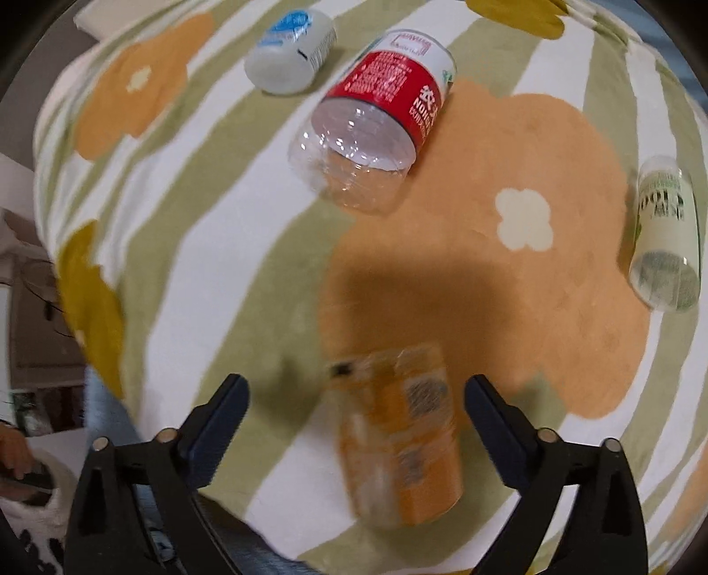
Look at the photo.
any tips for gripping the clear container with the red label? Close gently around its sides, since the thin clear plastic could dent if squeezed hard.
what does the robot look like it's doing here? It looks like it's grasping or releasing one of the containers on a patterned cloth.
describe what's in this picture A two-fingered gripper is over a striped, flower-patterned cloth with an orange item between its fingers and three other containers lying around.
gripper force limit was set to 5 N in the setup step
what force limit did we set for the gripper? 5 N
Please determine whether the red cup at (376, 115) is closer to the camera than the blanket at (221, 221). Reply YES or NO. YES
